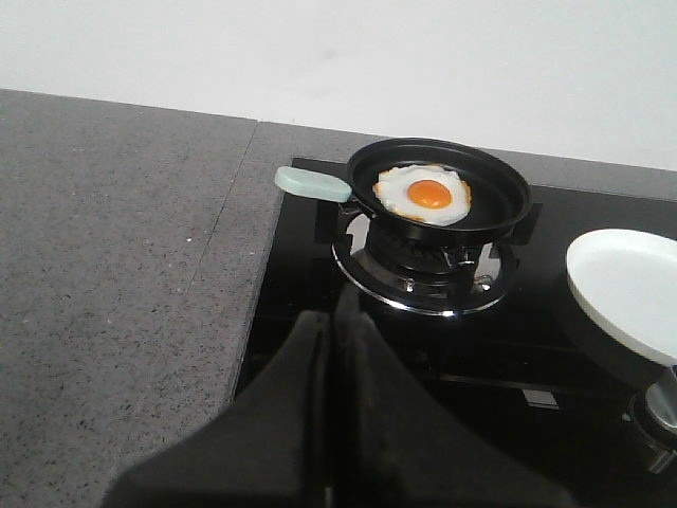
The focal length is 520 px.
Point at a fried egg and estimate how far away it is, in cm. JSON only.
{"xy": [428, 195], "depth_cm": 46.2}
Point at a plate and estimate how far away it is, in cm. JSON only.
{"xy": [621, 270], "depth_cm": 52.1}
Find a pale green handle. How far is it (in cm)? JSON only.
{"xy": [299, 182], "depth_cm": 38.2}
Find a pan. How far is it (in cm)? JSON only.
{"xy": [501, 196], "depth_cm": 48.7}
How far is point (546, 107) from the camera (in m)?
0.703
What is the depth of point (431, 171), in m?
0.499
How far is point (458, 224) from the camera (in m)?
0.451
